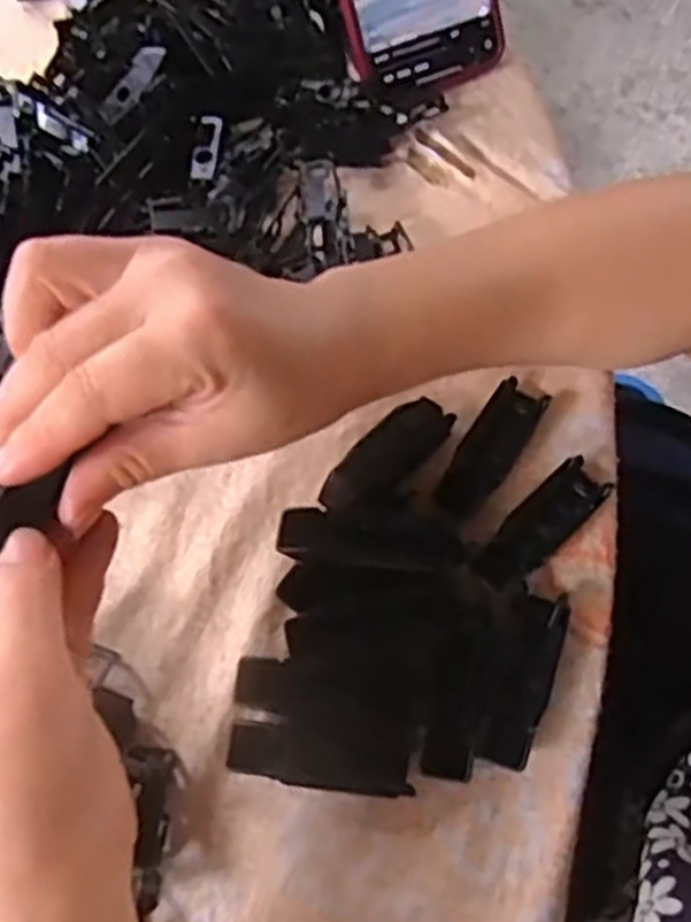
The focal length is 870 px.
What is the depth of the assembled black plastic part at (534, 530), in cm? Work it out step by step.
Endpoints: (485, 579), (590, 476)
Real size ≈ 5.9 cm
Size in the image = √((590 − 485)² + (579 − 476)²) = 147 px
Depth = focal length × real size / size in the image = 870 × 5.9 / 147 = 34.9 cm
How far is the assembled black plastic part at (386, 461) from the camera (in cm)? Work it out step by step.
Endpoints: (426, 398), (351, 509)
Real size ≈ 5.5 cm
Size in the image = √((426 − 351)² + (509 − 398)²) = 134 px
Depth = focal length × real size / size in the image = 870 × 5.5 / 134 = 35.7 cm
